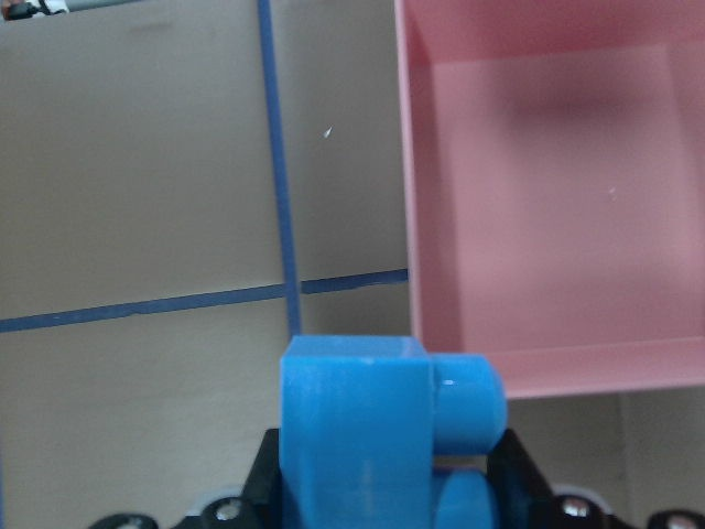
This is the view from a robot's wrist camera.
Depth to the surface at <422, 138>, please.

39.3 cm.

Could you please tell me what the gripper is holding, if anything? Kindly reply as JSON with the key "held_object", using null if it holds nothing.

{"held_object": "blue toy block with round studs"}

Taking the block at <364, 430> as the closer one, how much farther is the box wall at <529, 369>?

21.7 cm.

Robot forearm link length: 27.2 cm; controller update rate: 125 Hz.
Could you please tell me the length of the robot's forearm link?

27.2 cm

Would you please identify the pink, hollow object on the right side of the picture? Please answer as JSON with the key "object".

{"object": "open box"}

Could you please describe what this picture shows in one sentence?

A gripper holds a blue studded toy block over a beige surface marked with crossing blue lines, next to an empty pink open box.

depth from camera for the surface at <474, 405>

13.7 cm.

